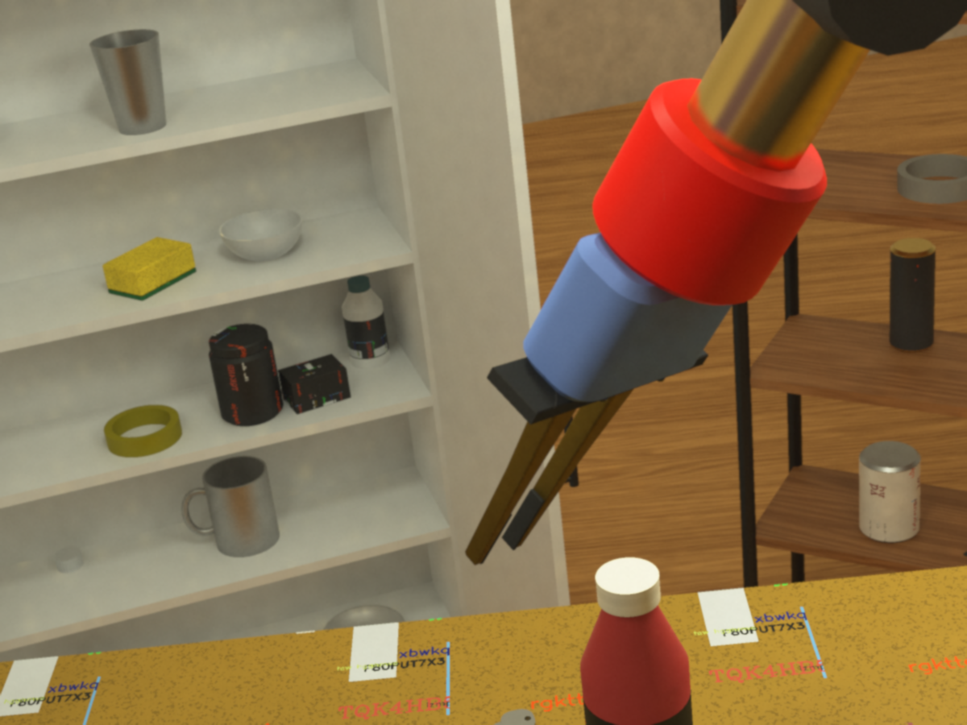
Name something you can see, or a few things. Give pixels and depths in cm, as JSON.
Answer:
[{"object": "bottle", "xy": [633, 653], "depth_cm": 75.4}]

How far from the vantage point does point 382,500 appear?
2.27 metres

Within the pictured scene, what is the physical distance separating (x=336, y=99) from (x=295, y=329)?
0.40 m

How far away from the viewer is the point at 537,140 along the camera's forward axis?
4.28m

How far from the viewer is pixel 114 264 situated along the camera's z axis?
197.0cm

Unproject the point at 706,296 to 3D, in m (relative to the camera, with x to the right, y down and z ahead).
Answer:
(0.073, -0.022, 0.522)

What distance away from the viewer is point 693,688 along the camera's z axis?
3.092ft

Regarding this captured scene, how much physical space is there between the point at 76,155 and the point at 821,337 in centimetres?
93.9

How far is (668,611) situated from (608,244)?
52.8 centimetres

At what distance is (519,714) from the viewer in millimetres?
933

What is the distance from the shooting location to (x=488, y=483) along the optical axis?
6.464ft

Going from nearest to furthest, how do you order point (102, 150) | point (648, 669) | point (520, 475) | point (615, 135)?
1. point (520, 475)
2. point (648, 669)
3. point (102, 150)
4. point (615, 135)

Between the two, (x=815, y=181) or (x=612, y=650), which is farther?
(x=612, y=650)

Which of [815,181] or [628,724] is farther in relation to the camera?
[628,724]

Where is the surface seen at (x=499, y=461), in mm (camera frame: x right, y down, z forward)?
(19, 117, 1900)

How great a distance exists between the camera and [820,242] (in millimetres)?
3469

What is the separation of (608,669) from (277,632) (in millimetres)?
1667

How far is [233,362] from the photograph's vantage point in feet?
6.66
